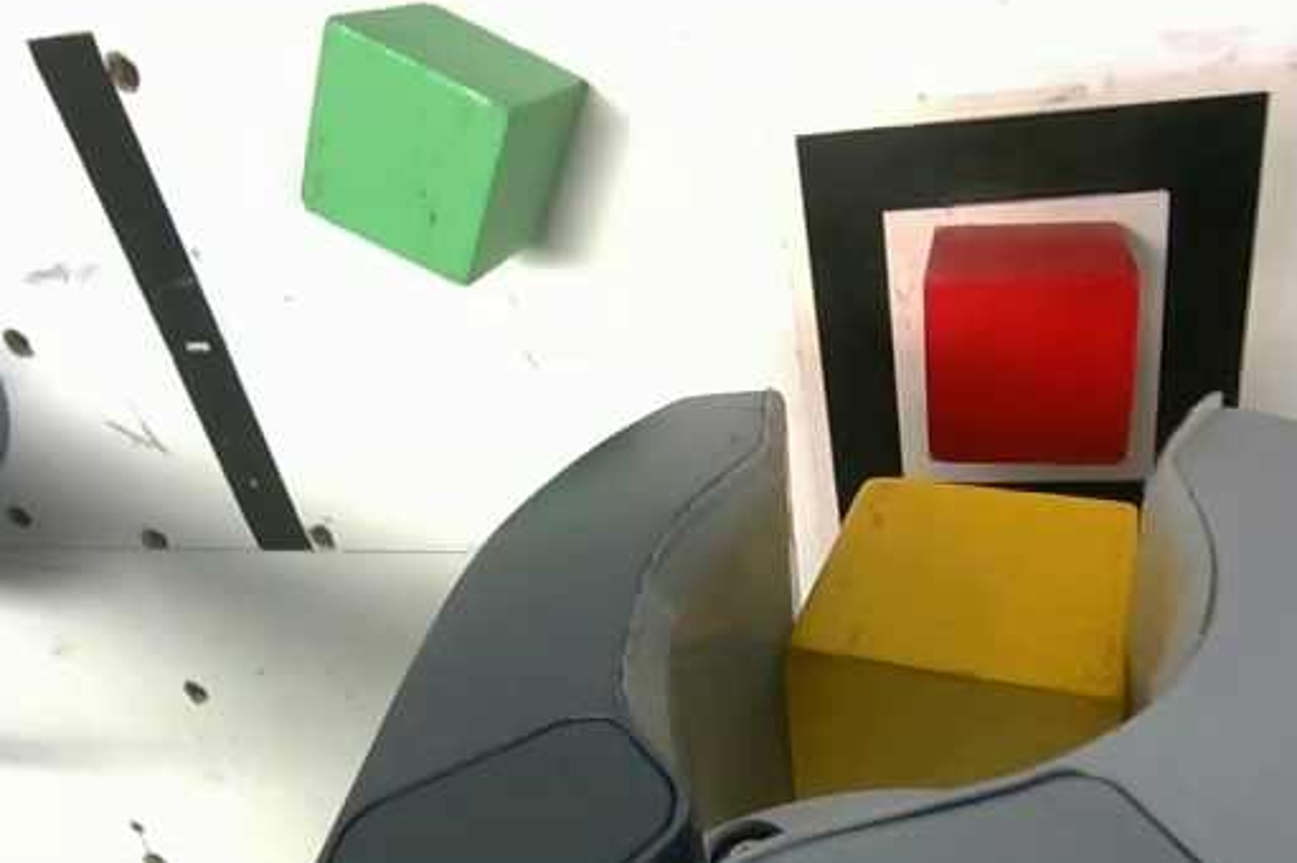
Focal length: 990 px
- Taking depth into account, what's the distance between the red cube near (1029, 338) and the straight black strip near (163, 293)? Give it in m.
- Close to 0.236 metres.
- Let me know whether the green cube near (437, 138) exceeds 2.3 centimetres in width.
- yes
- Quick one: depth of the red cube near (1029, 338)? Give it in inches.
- 7.5 inches from the camera.
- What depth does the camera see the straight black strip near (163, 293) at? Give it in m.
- I'd estimate 0.273 metres.
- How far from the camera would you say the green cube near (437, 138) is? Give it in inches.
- I'd say 7.7 inches.
